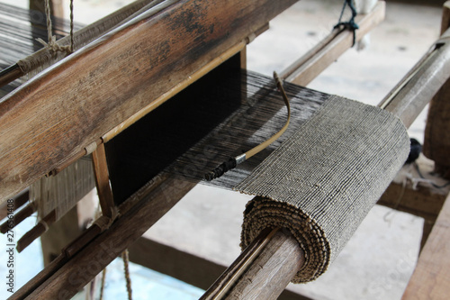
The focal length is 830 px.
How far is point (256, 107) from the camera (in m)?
1.674
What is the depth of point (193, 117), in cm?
159.6
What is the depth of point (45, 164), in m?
1.176
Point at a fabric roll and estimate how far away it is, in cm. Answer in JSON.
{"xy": [325, 179], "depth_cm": 130.8}
